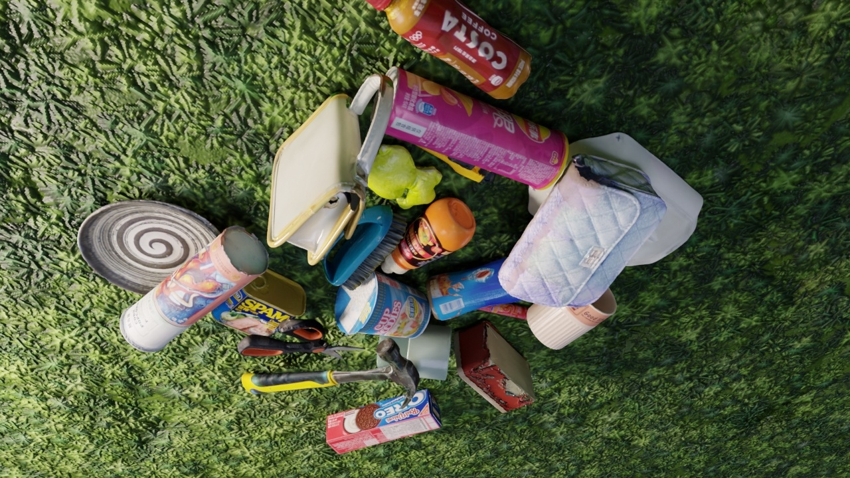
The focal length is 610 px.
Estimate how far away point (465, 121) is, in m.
0.62
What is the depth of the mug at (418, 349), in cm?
94.1
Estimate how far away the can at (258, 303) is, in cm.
84.5
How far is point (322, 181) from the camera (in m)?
0.58
